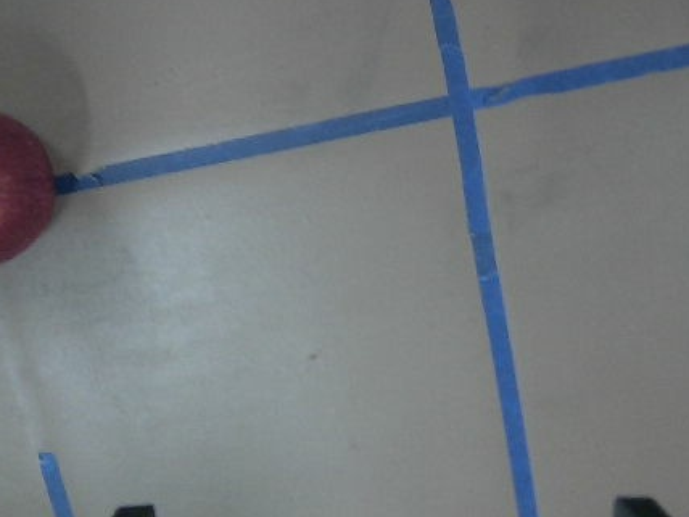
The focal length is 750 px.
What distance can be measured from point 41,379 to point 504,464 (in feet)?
0.802

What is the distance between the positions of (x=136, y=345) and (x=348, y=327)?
10.9 centimetres

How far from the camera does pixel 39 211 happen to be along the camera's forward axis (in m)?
0.343

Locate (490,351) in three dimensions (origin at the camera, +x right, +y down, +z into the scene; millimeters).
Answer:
(72, 46, 375)

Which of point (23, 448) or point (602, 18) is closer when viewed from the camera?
point (602, 18)

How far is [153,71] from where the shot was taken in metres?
0.351

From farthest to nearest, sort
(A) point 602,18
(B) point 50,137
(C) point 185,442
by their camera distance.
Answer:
(C) point 185,442, (B) point 50,137, (A) point 602,18

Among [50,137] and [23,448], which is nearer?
[50,137]

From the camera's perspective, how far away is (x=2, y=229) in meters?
0.320

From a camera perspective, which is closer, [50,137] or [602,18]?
[602,18]

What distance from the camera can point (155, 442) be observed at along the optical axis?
15.49 inches

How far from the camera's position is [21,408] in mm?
392

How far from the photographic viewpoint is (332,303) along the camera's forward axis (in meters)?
0.373

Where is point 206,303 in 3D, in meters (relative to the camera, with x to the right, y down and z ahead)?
(-0.069, 0.023, 0.375)

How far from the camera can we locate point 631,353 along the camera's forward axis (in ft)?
1.222

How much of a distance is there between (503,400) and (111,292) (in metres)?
0.205

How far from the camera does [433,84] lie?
34.7 centimetres

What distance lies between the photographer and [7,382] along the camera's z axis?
1.278ft

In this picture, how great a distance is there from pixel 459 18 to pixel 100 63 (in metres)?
0.169

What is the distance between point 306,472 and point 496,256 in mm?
150

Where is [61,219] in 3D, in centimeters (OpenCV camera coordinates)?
(-14.1, -1.9, 36.9)

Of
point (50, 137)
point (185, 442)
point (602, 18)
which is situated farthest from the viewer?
point (185, 442)

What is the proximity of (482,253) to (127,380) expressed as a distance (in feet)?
0.629
